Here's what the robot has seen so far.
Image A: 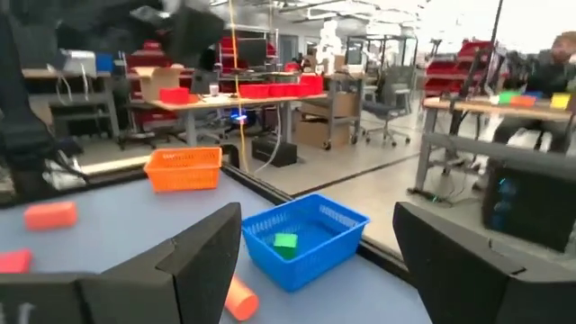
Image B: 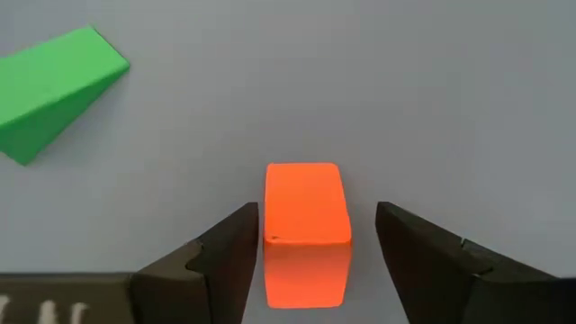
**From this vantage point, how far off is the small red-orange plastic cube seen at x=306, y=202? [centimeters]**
roughly 9.8 cm

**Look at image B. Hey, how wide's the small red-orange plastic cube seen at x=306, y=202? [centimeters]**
roughly 2.7 cm

